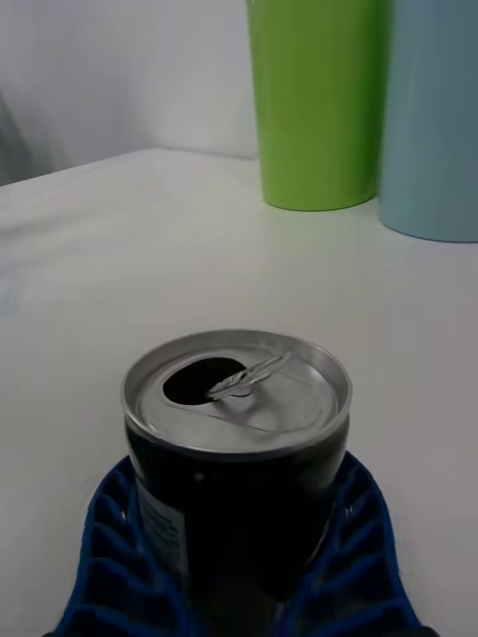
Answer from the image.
what is distance between the surface at (329,332) and the surface at (416,541)
(Unit: mm) Format: JSON
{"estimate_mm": 146}
is the surface at (351,188) closer than 1000 millimetres to the camera
Format: JSON
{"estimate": true}
The surface at (329,332) — depth? (Unit: mm) Format: JSON
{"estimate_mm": 277}
What's the as-the-crow-flies distance from the surface at (424,529) to the surface at (30,531)? (Unit: mm) Format: JSON
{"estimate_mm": 173}
